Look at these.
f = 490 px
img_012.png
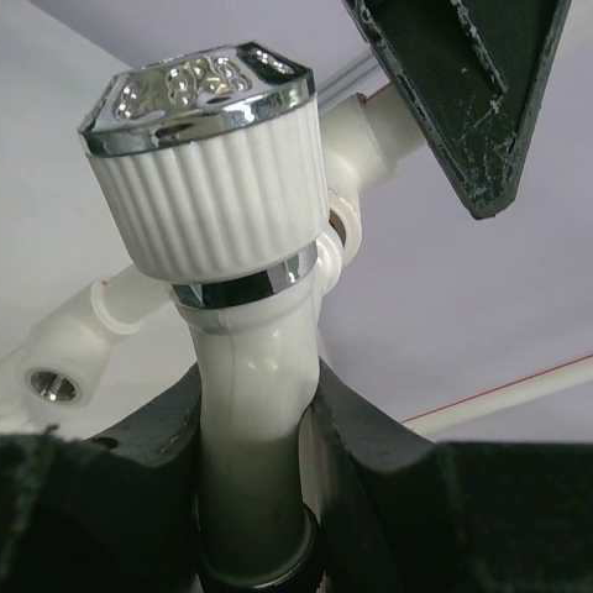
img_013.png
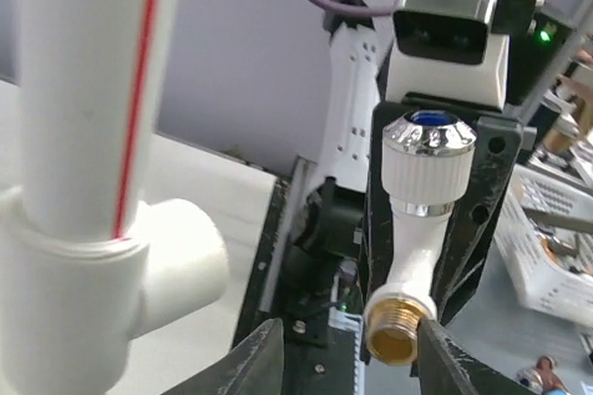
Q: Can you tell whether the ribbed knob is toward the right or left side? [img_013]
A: right
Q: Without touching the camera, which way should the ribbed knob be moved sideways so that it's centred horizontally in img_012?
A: right
